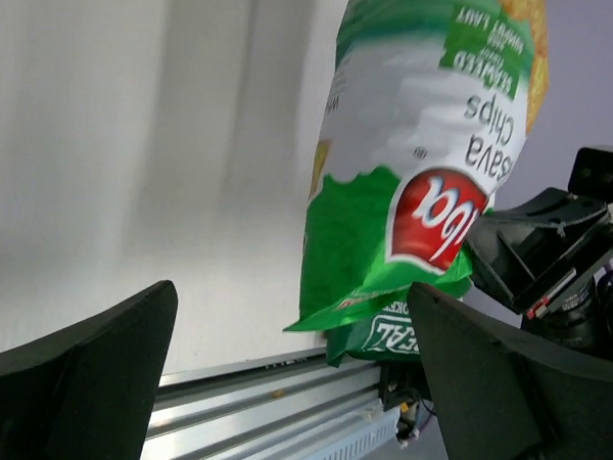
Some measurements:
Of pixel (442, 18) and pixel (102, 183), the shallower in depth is pixel (442, 18).
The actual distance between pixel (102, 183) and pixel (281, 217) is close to 16.1 cm.
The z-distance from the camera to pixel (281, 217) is 36.1 cm.
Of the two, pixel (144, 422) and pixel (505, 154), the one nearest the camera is pixel (144, 422).
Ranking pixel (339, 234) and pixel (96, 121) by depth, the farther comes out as pixel (96, 121).
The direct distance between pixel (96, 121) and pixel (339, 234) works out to 16.1 cm.
